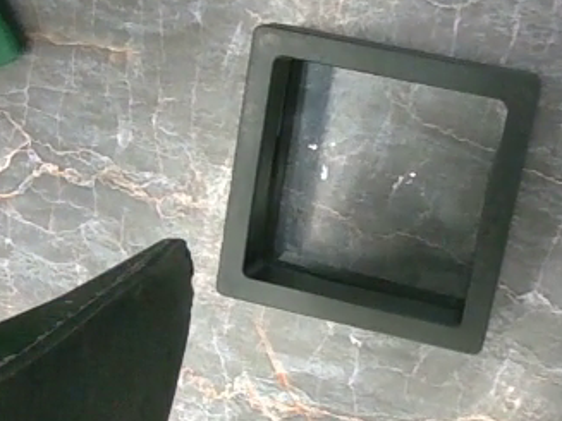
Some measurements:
Who is nearer to the camera, point (x=146, y=411) or point (x=141, y=110)?
point (x=146, y=411)

What's the camera depth reading for point (x=250, y=334)?
22.0 cm

What is the depth value of point (x=133, y=4)?
21.2 cm

